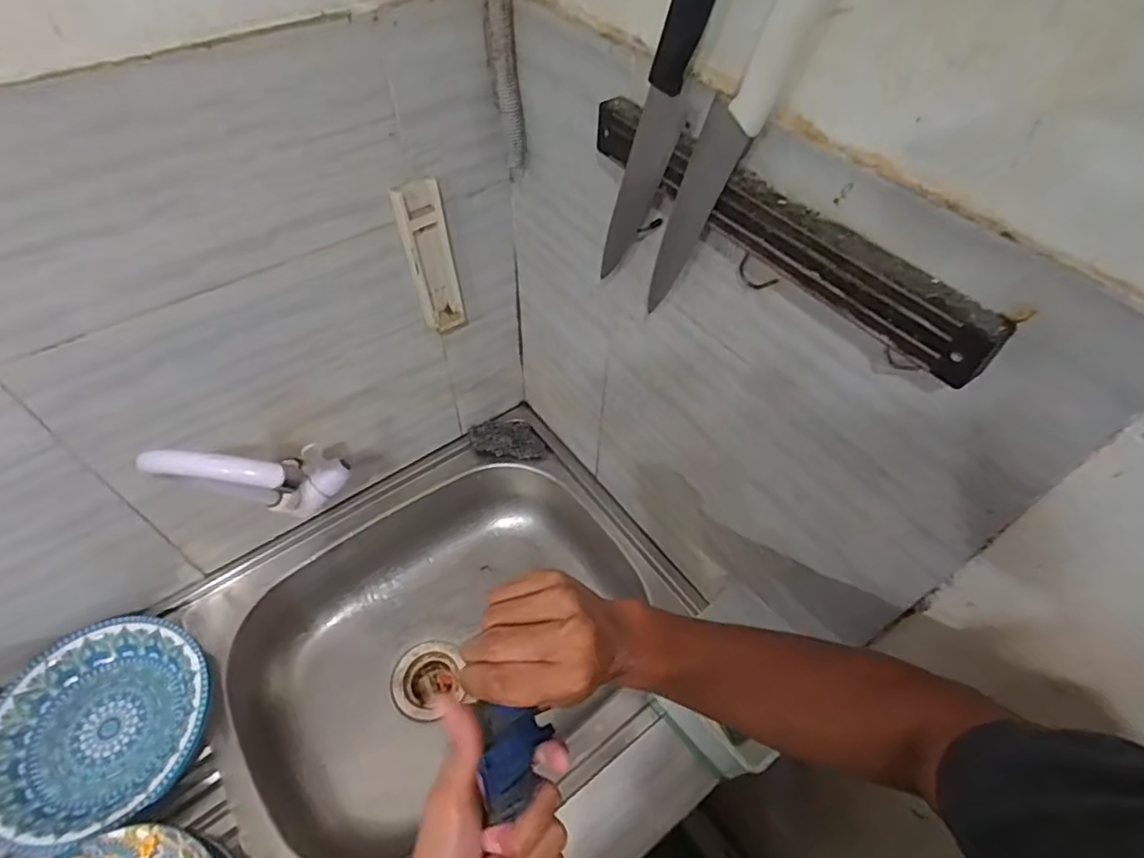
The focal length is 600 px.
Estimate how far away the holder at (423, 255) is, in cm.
68.0
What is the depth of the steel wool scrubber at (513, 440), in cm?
92.9
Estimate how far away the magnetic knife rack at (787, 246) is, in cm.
41.1
